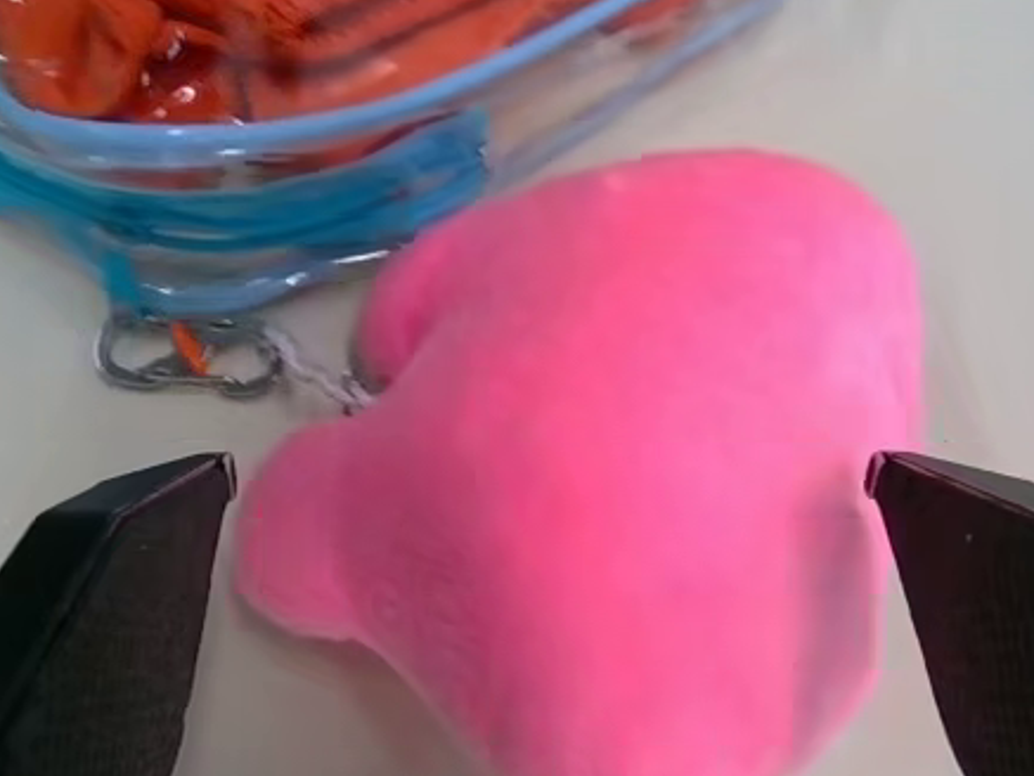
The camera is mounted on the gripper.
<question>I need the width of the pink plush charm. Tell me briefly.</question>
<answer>roughly 76 millimetres</answer>
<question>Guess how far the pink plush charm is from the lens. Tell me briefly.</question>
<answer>About 89 millimetres.</answer>
